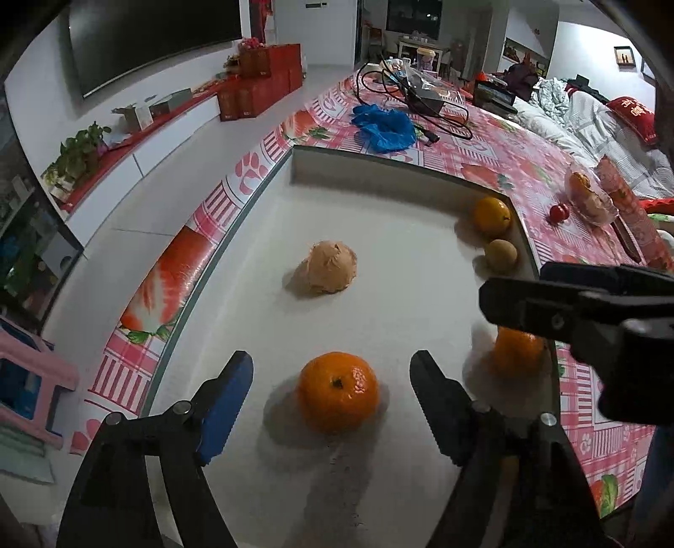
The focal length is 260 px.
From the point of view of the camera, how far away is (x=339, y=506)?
0.307ft

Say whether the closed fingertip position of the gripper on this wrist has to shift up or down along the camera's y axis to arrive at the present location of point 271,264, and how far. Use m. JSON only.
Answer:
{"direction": "up", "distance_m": 0.051}

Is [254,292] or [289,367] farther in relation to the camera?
[254,292]

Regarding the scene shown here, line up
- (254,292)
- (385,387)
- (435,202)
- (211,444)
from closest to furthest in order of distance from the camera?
1. (211,444)
2. (385,387)
3. (254,292)
4. (435,202)

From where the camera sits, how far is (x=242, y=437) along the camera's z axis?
0.112 meters

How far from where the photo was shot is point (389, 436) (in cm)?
11.4

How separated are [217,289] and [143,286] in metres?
0.048

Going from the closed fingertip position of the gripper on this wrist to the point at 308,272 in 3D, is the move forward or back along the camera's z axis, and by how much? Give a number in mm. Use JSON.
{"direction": "forward", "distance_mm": 21}

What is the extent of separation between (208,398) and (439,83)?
1075 millimetres

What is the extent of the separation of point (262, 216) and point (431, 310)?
0.136 meters

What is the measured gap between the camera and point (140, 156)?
1.035 metres

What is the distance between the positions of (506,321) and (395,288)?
0.089 metres

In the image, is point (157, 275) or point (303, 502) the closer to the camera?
point (303, 502)

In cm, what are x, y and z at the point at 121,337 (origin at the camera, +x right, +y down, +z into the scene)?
(-11.9, 2.8, 11.0)

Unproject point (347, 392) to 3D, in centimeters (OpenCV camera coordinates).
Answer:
(0.7, 4.2, 9.8)

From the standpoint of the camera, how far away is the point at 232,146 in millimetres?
1352

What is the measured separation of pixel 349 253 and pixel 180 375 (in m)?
0.119

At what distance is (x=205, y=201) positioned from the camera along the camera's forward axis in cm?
16.2

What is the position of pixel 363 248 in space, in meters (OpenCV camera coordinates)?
(0.024, -0.029, 0.183)

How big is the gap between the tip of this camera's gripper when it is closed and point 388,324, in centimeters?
4.2

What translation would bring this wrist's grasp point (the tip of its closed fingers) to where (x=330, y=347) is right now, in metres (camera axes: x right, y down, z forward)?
(0.001, -0.002, 0.011)

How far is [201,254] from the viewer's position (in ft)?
0.535

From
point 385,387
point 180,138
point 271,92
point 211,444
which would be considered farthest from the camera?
point 271,92

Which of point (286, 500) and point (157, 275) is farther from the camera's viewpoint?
point (157, 275)

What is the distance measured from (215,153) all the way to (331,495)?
5.507ft

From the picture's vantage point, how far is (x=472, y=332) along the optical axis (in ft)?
0.485

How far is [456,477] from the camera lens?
99 mm
